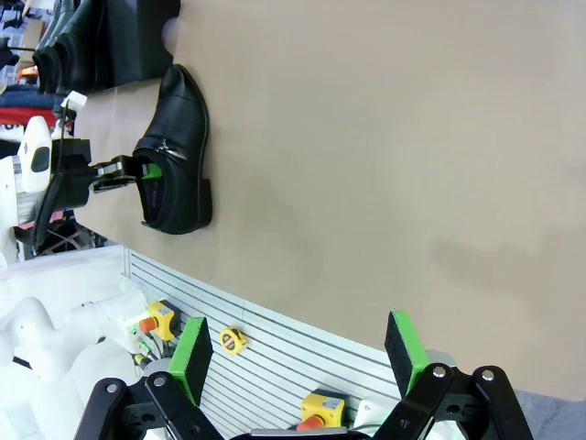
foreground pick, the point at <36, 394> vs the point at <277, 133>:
The point at <277, 133>.
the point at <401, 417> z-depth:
7.4 cm.
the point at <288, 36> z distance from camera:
38.2 cm.
